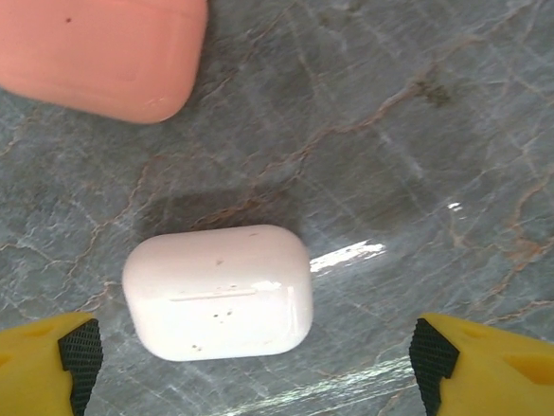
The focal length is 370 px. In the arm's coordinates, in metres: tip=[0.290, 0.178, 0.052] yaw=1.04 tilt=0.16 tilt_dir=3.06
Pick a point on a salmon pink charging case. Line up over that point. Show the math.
Salmon pink charging case: pixel (94, 39)
Where the gripper would land: (259, 292)
Error right in the picture ~ -0.040 m
Error up in the picture ~ 0.069 m
Picture right, in the arm's axes = (cos(yaw), sin(yaw)) = (cos(1.04), sin(1.04)) = (0.506, 0.862)
Picture up, in the arm's axes = (-sin(yaw), cos(yaw)) = (-0.862, 0.506)
Move = error right * picture right + error up * picture up = -0.040 * (0.506, 0.862) + 0.069 * (-0.862, 0.506) = (-0.080, 0.000) m
New position = tip + move = (0.290, 0.178) + (-0.080, 0.000) = (0.210, 0.178) m
Length of the move = sqrt((-0.080)**2 + 0.000**2) = 0.080 m
Lined up before moving (within 0.02 m)? 0.080 >= 0.02, so no
